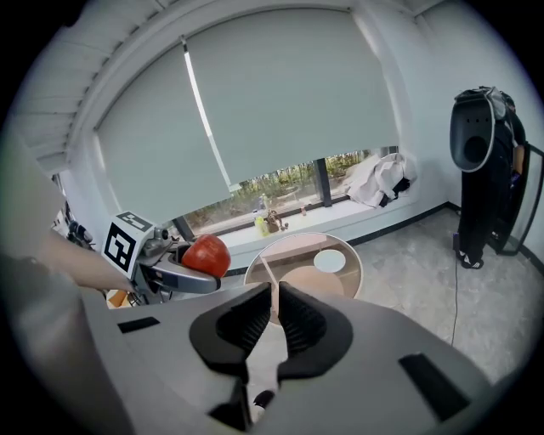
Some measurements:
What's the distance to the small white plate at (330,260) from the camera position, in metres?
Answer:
~0.642 m.
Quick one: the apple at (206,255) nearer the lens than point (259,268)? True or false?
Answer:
True.
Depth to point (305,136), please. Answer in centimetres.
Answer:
~101.5 cm.
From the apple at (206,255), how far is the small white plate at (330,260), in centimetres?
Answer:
~64.7 cm.
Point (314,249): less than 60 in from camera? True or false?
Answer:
True.
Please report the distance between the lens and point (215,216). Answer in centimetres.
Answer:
~160.9 cm.
